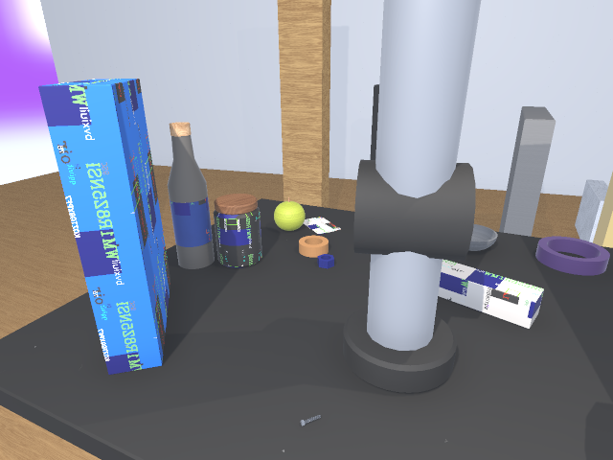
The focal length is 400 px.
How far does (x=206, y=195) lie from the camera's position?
0.65 m

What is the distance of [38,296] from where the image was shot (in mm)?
2115

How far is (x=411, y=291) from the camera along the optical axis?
39.3 cm

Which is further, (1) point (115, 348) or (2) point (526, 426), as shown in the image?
(1) point (115, 348)

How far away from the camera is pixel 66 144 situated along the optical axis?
0.35 meters

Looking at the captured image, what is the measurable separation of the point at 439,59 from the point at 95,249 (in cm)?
34.5

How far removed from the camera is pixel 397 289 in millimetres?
395

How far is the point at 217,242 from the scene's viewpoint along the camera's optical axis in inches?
26.13

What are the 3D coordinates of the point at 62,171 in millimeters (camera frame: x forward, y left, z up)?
(355, 214, 52)

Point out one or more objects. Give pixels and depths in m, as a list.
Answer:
- bottle (189,202): 0.626 m
- card (320,225): 0.842 m
- box (113,213): 0.379 m

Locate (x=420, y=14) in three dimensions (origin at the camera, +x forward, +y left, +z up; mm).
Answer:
(288, -82, 153)

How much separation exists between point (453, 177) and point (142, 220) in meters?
0.31

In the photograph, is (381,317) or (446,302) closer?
(381,317)

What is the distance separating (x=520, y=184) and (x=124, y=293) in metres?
1.53

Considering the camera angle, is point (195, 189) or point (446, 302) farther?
point (195, 189)

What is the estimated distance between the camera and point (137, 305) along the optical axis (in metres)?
0.42

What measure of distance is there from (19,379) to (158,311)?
6.14 inches

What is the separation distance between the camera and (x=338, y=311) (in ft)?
1.80
